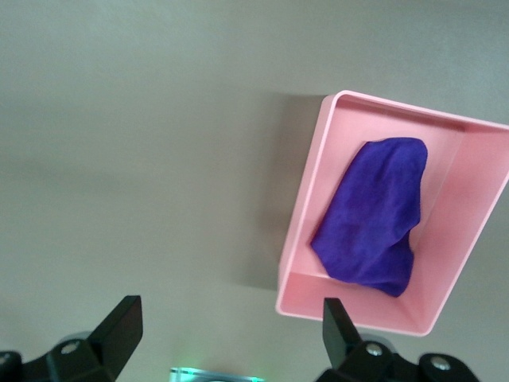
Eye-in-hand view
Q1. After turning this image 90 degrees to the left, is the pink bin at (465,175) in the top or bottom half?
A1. top

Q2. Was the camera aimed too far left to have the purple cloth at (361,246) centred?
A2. yes

